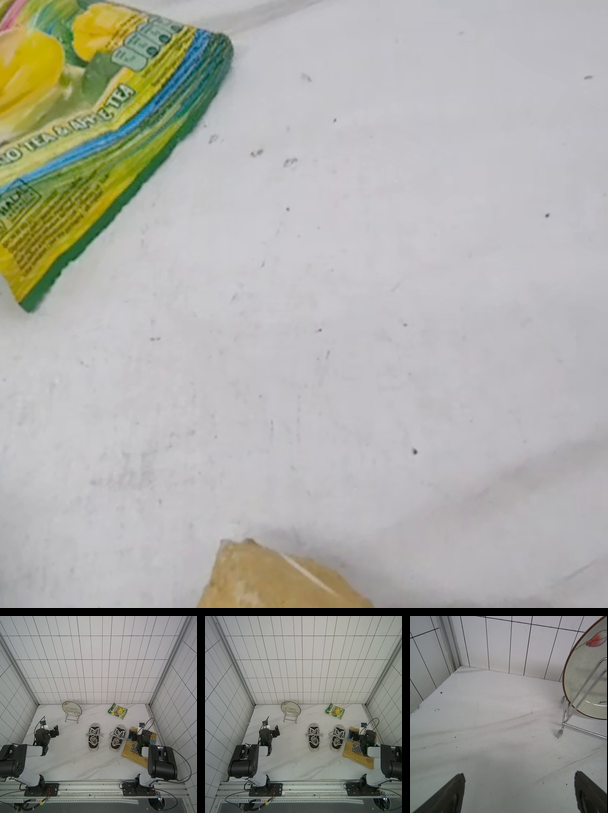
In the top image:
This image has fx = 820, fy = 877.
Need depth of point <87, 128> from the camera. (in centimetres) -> About 27.0 cm.
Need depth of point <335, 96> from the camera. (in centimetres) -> About 31.2 cm.
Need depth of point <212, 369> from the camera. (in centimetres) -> About 22.6 cm.
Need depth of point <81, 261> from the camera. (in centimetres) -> About 26.0 cm.
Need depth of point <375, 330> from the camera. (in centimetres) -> About 23.3 cm.
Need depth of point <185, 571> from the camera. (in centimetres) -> About 18.4 cm.
